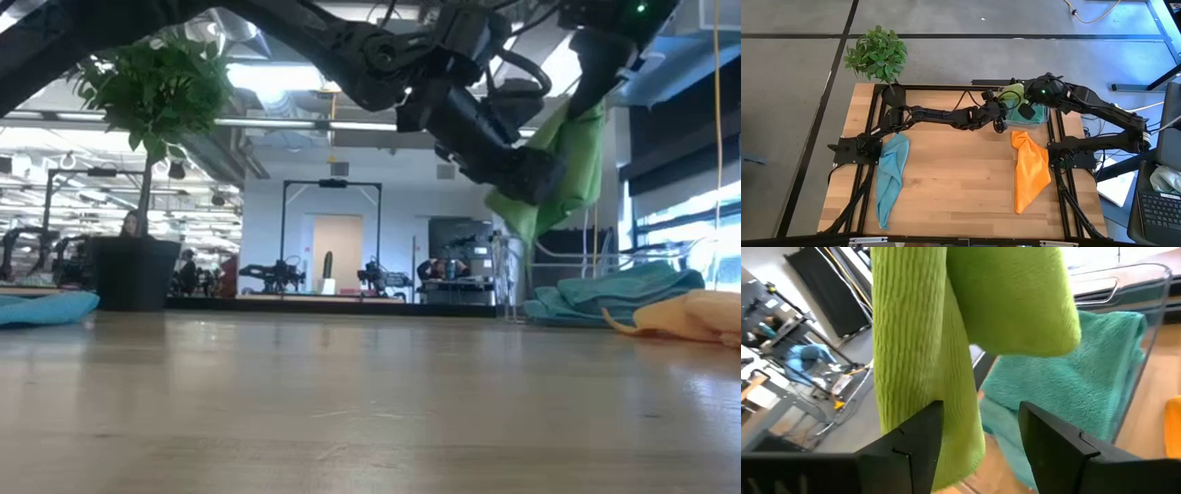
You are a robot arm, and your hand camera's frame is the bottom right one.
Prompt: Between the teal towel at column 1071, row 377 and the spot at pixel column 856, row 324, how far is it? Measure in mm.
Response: approx. 4442 millimeters

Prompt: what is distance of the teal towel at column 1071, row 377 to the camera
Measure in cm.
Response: approx. 22.8 centimeters

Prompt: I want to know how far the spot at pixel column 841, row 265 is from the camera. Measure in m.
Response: approx. 3.690 meters

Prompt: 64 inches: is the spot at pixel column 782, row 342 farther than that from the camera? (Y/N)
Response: Y

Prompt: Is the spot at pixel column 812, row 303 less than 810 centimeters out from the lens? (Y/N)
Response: Y

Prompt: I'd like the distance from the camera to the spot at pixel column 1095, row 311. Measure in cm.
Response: approx. 34.0 centimeters

